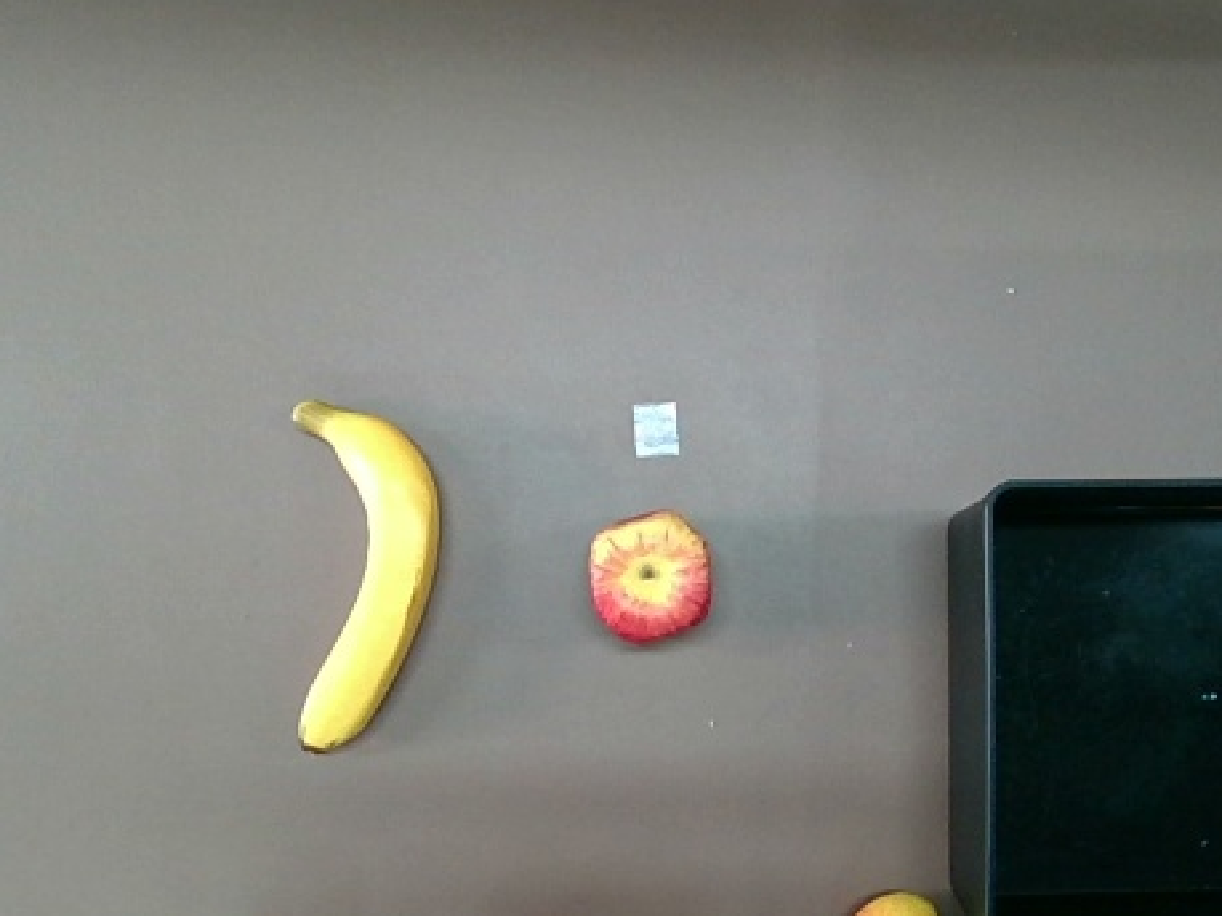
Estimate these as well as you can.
> Which one, the small pale tag at pixel (656,419) or the banana, is not the leftmost of the two?
the small pale tag
> In a left-to-right mirrored copy of this picture, which half holds the banana: left or right?
right
> If you slide a sheet of paper up over the printed photo from its bottom edge, which of the apple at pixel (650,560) or the small pale tag at pixel (656,419) gets hidden first?
the apple
